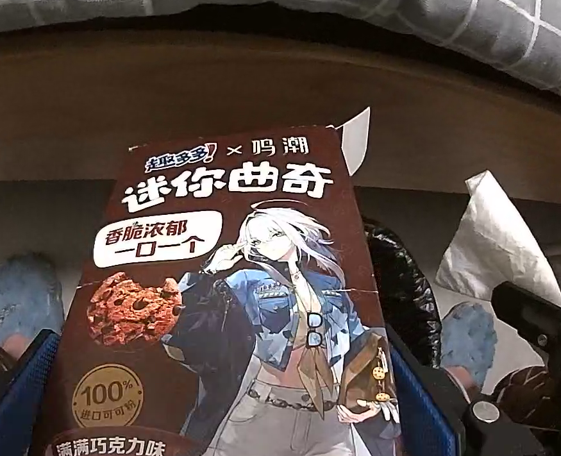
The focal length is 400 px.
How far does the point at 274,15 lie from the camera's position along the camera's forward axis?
18.8cm

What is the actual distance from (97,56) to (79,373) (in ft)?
0.53

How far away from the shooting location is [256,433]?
0.241 feet

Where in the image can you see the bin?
(403, 283)

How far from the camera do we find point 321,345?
86mm

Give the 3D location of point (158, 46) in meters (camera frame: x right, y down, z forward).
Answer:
(-0.058, -0.092, 0.176)

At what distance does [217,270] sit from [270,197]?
0.093 feet

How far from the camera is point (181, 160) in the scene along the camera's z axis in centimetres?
13.5

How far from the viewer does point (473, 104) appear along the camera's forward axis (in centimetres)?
24.3

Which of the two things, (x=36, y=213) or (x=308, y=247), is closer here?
(x=308, y=247)

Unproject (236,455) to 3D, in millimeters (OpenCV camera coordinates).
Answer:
(-7, 46, 70)

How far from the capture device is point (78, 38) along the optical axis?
163 mm

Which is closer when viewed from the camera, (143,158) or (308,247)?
(308,247)

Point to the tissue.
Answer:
(499, 245)

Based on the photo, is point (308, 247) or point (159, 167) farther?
point (159, 167)

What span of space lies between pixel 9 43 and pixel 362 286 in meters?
0.20

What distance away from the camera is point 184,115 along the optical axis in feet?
0.78

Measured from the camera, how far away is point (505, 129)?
10.76 inches

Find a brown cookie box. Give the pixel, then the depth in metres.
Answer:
(233, 340), 0.088 metres

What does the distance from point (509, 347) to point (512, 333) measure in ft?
0.10
